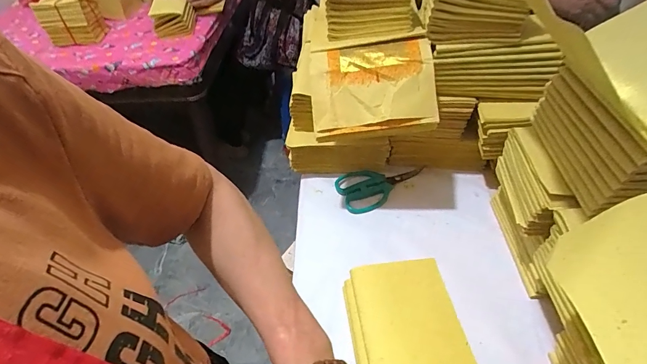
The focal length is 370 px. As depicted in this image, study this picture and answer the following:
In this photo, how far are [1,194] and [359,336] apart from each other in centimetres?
33.6

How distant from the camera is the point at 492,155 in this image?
0.554m

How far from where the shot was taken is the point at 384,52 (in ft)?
1.623

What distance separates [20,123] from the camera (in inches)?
7.17

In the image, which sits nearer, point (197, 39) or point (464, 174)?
point (464, 174)

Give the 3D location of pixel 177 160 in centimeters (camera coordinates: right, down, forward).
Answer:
(-12.1, -1.8, 30.5)

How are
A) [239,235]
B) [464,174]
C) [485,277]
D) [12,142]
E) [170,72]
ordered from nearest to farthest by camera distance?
[12,142], [239,235], [485,277], [464,174], [170,72]

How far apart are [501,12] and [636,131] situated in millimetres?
238

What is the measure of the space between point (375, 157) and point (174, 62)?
913 millimetres

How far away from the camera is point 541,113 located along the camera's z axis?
0.430 m

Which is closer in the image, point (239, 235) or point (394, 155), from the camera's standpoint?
point (239, 235)

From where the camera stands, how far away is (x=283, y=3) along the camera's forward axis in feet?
4.974

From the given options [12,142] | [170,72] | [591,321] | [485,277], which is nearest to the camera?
[12,142]

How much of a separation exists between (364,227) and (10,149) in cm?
44.9

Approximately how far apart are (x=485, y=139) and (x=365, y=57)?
0.704 feet

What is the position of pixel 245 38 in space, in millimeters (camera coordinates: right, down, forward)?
(-376, -691, 1779)

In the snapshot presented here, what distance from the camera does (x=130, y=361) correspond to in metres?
0.168

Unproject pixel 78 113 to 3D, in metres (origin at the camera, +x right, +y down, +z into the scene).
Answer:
(-0.145, -0.041, 0.218)

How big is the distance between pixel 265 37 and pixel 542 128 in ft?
4.687

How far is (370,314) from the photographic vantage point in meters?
0.407

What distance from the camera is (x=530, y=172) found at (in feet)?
1.327

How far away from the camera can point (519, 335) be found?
42.7 centimetres

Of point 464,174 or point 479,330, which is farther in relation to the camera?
point 464,174
